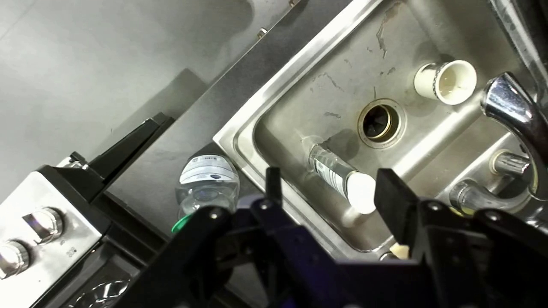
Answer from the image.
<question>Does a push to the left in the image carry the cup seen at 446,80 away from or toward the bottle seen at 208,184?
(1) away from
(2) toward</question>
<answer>(2)</answer>
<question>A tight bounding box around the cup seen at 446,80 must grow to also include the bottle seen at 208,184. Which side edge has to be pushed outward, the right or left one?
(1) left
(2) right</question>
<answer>(1)</answer>
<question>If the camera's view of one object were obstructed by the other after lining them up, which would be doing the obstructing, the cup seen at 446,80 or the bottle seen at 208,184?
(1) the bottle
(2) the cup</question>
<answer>(1)</answer>
